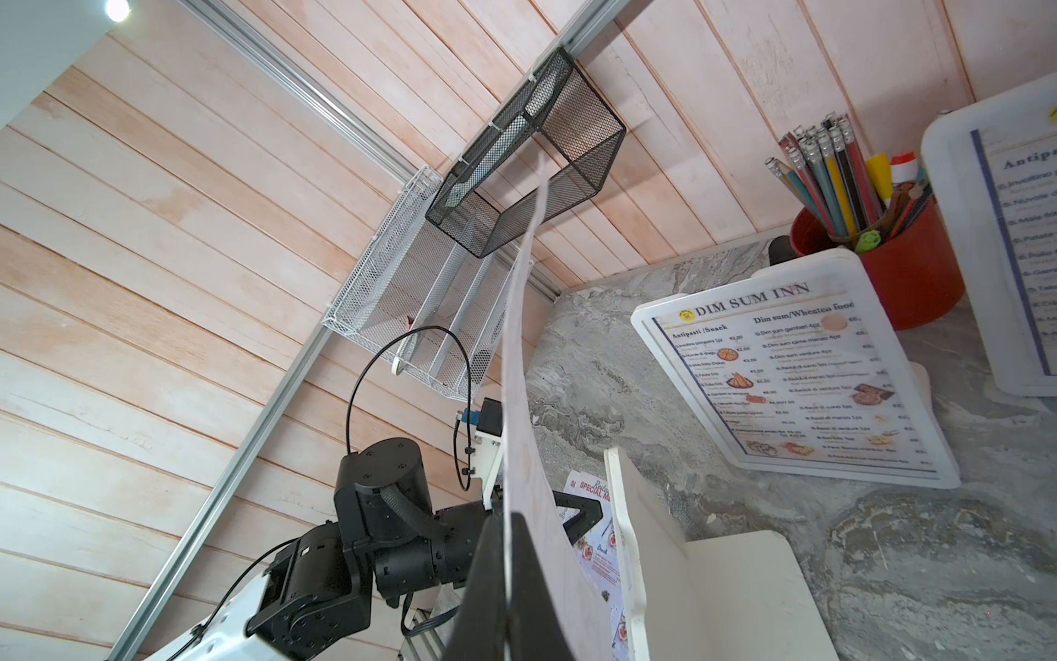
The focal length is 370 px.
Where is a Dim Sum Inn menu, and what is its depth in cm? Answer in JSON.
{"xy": [779, 352], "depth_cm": 29.4}
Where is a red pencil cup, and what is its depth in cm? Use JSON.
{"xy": [911, 267], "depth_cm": 31.8}
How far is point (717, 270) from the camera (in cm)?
58.5
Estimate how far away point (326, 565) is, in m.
0.297
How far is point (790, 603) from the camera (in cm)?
32.4
